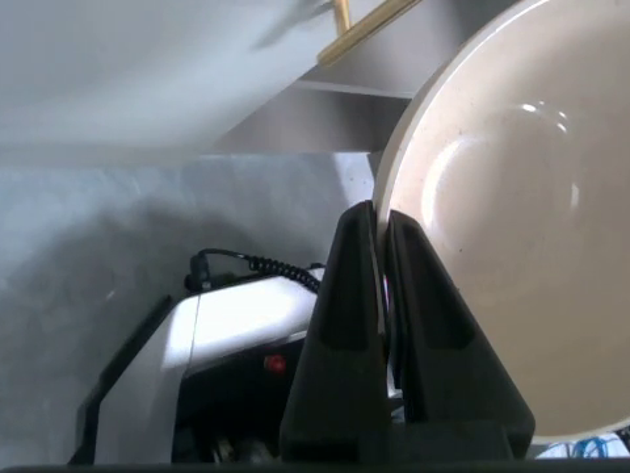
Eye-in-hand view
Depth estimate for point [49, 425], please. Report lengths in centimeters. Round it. 63 cm.
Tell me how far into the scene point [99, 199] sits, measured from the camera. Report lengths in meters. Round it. 0.68 m.
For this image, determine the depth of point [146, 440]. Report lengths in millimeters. 533 mm.
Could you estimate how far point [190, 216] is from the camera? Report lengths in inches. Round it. 30 in.
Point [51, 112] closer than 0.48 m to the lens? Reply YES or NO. YES.
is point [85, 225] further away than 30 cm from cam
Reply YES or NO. YES.
